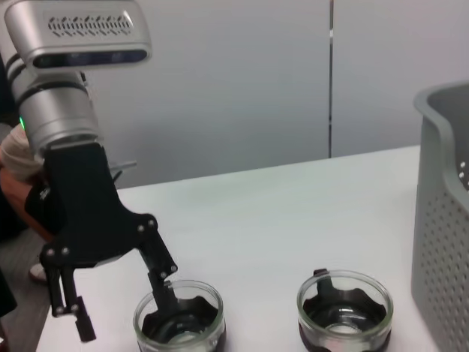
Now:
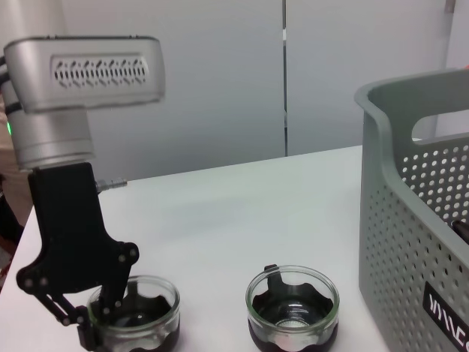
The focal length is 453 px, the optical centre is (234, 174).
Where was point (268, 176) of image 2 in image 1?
[314, 178]
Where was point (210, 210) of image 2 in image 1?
[256, 211]
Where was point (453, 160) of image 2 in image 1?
out of view
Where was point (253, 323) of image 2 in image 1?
[304, 327]
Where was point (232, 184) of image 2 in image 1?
[277, 185]
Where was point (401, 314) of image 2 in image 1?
[458, 323]
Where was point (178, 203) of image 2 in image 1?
[224, 204]
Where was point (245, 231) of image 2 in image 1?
[292, 233]
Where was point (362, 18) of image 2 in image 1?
[413, 16]
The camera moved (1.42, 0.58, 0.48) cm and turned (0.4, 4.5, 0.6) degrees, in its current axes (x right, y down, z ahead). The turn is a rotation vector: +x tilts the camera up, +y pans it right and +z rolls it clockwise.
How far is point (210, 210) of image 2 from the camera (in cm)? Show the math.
Match in image 1: (256, 211)
Lens distortion: small
Without the rotation = (256, 211) rotated by (-0.4, -4.5, -0.6) degrees = (221, 214)
Shift in x = 221 − 210 = 11 px
Pixels from centre = 221 − 234 = -13 px
Depth = (focal length × move right − pixels from centre × move ahead) ÷ shift = (453 × 1.42 − (-13) × 0.48) ÷ 11 = (643.26 − (-6.24)) ÷ 11 = 649.5 ÷ 11 = 59.0 cm
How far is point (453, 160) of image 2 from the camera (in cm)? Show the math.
Match in image 1: out of view, so can't triangulate
Depth ≈ 43.7 cm
